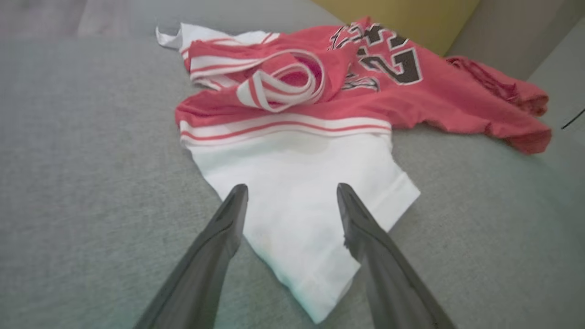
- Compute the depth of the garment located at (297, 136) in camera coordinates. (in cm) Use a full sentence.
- Along the camera's viewing axis, the garment located at (297, 136) is 16 centimeters out.
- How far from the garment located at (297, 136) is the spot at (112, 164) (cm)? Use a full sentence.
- The spot at (112, 164) and the garment located at (297, 136) sit about 11 centimeters from each other.
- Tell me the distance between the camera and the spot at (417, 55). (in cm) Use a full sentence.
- The spot at (417, 55) lies at roughly 27 centimeters from the camera.
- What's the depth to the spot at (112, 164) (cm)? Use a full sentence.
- The spot at (112, 164) lies at roughly 12 centimeters from the camera.
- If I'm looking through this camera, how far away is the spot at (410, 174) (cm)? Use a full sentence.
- As far as I can tell, the spot at (410, 174) is 17 centimeters from the camera.
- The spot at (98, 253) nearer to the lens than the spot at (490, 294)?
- yes
